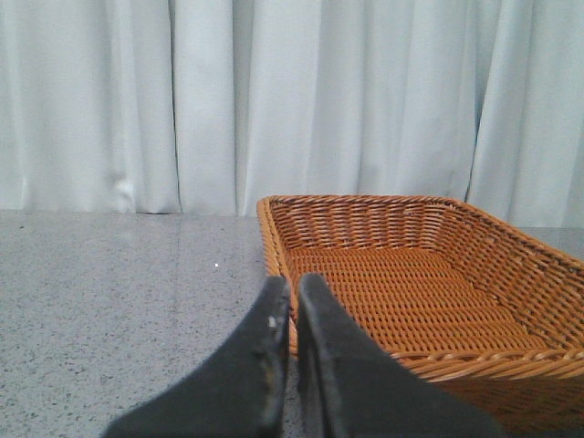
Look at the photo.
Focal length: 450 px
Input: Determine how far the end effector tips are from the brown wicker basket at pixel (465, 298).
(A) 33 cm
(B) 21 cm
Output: A
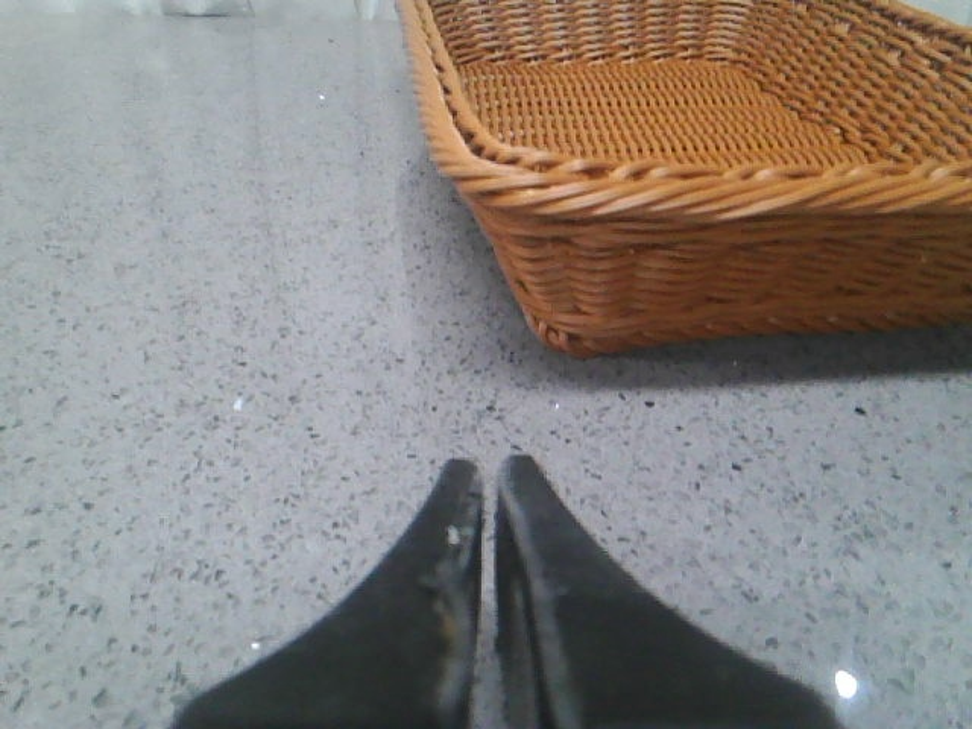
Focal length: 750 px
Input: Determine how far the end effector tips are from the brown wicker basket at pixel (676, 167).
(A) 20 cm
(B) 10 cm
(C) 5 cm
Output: B
